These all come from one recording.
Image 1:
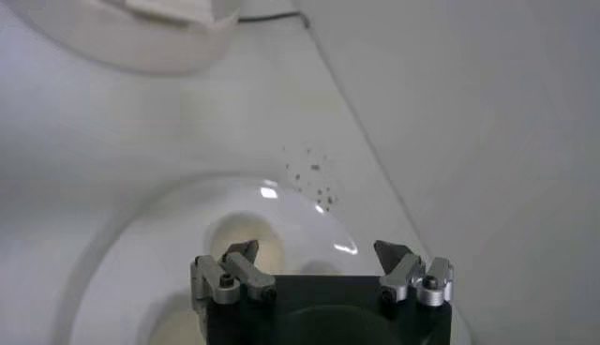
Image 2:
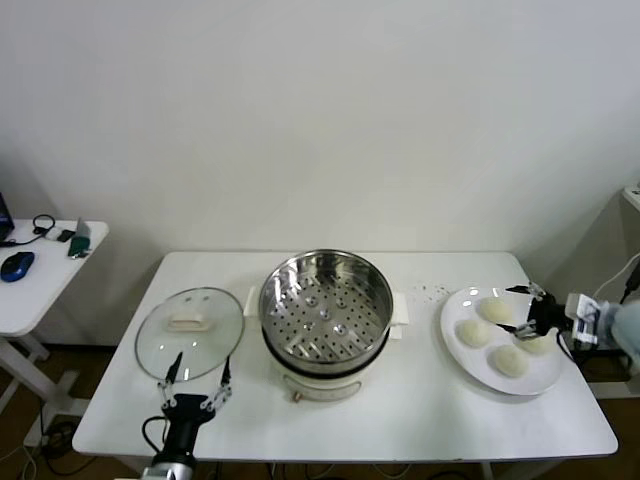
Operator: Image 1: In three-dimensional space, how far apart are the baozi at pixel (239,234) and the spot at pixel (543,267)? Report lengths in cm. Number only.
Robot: 38.7
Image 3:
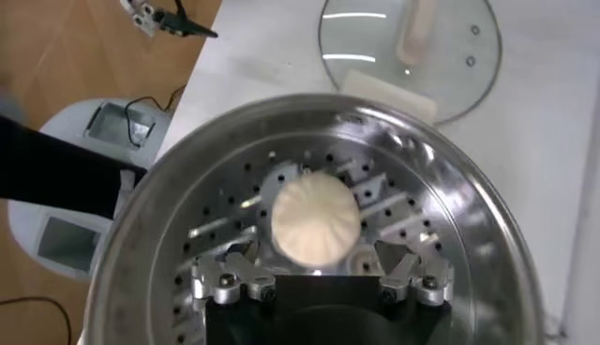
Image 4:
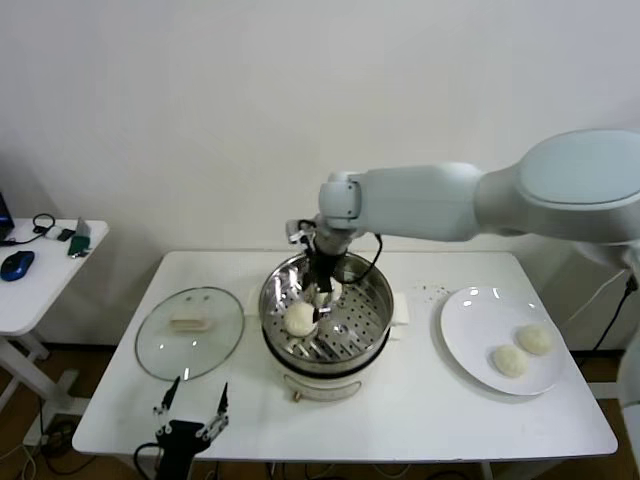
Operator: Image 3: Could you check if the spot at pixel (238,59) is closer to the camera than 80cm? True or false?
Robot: true
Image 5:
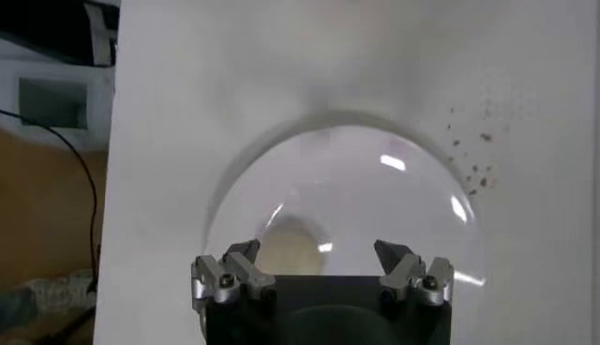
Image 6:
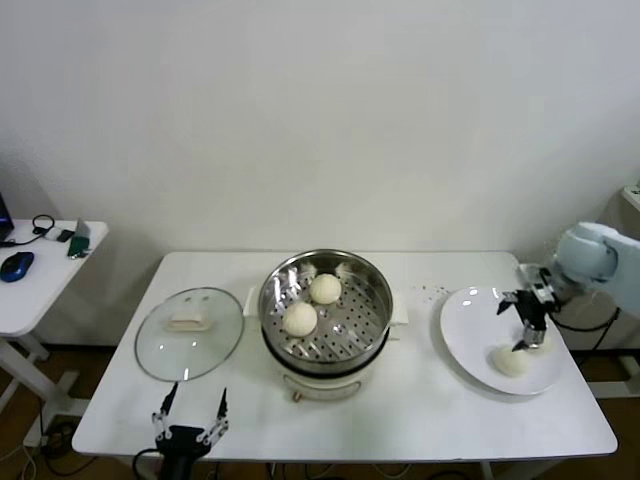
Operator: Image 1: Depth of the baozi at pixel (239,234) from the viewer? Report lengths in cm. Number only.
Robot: 35.4
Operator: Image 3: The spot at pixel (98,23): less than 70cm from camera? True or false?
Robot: false
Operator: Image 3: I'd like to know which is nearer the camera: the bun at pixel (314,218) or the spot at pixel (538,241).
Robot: bun at pixel (314,218)
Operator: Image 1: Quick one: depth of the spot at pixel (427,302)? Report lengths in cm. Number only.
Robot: 14.4
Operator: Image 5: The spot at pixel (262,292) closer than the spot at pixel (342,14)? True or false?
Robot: true
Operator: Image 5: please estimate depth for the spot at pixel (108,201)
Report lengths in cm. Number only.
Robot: 34.4
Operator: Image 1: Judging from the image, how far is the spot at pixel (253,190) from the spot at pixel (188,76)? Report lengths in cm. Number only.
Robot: 19.8
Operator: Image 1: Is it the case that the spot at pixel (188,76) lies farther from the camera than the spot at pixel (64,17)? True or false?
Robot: true
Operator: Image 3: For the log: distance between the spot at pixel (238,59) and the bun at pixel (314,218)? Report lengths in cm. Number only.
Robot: 33.3
